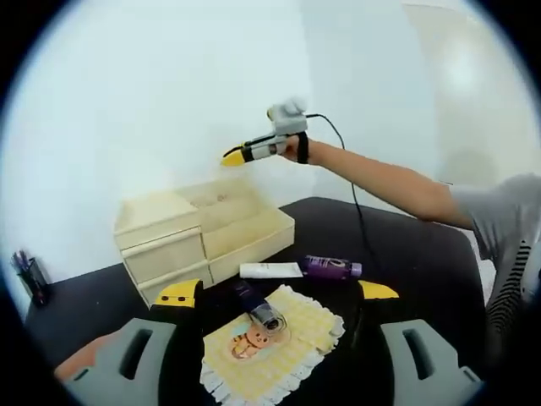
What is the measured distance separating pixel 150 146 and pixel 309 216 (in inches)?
20.34

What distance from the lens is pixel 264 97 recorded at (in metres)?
0.535

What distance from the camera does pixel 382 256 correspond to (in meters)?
0.333

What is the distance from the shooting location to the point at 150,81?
287mm

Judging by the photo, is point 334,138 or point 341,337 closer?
point 341,337

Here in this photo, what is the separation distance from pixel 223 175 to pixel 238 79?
1.029 ft

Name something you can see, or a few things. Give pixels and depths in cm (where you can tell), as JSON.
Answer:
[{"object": "black table", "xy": [406, 245], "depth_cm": 35.6}, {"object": "dark bottle", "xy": [258, 306], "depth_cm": 18.7}, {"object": "white tube", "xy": [270, 271], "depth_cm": 30.7}, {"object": "white wall", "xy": [127, 101]}, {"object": "purple bottle", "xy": [331, 267], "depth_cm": 28.7}]

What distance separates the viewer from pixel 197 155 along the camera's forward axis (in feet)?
1.422

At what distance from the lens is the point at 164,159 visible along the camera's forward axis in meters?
0.373

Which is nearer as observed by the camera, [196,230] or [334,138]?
[196,230]

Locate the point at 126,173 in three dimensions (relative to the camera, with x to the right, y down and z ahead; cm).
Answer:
(-34.4, -6.8, 30.8)

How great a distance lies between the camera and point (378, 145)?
0.550 metres

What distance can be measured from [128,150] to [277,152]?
346 mm

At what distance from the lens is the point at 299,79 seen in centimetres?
61.9

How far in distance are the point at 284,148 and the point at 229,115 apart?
0.858 feet

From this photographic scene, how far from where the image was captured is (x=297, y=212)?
625mm

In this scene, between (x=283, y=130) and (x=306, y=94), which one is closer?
(x=283, y=130)

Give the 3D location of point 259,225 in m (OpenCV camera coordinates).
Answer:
(-0.033, 0.050, 0.398)
